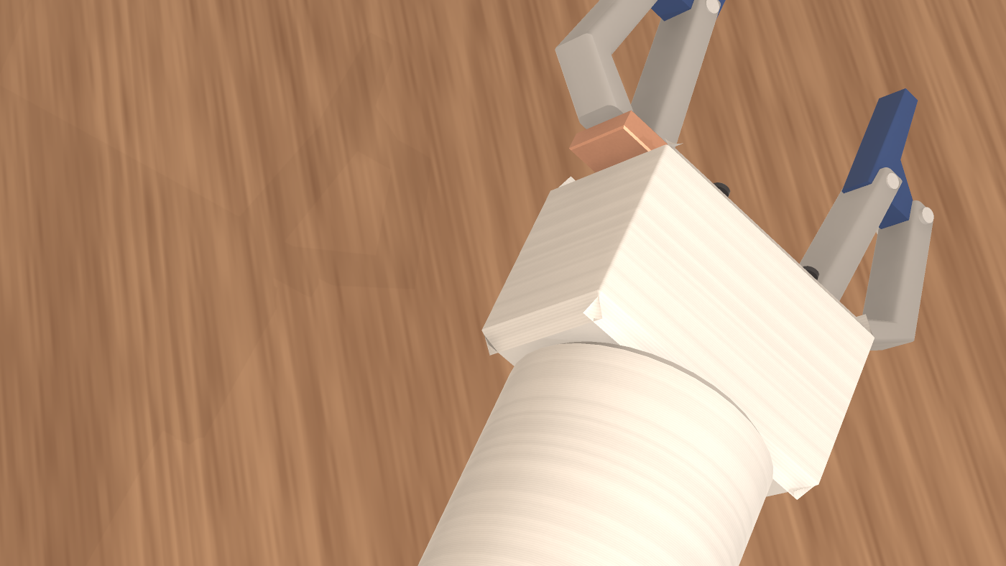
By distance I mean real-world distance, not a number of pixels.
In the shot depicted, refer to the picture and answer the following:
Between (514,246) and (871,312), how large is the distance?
0.804ft

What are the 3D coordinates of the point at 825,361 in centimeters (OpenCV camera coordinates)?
(8.0, 2.0, 59.1)

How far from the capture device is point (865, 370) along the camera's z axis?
2.752 feet

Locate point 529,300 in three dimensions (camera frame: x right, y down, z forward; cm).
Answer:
(0.6, 0.4, 57.5)

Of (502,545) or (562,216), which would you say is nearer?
(502,545)

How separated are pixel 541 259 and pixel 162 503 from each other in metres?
0.268

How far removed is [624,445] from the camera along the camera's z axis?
538mm

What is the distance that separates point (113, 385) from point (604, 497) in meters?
0.344

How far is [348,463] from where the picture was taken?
817mm

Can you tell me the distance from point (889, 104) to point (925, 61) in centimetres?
26.4

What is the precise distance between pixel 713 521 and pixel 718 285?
2.48 inches

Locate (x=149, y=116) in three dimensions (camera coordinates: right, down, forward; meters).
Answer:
(-0.134, -0.063, 0.902)

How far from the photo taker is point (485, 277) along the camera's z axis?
2.824 ft

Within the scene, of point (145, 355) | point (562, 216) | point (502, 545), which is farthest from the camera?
point (145, 355)

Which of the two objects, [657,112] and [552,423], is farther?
[657,112]

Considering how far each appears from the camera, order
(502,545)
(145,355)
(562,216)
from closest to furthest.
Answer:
(502,545) → (562,216) → (145,355)

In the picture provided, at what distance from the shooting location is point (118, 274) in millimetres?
861

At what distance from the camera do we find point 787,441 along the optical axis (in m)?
0.577

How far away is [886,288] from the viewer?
2.111 feet

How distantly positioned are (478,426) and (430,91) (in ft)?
0.490

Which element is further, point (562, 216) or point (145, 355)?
point (145, 355)

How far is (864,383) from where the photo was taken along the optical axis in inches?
32.90

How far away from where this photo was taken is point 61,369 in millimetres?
838
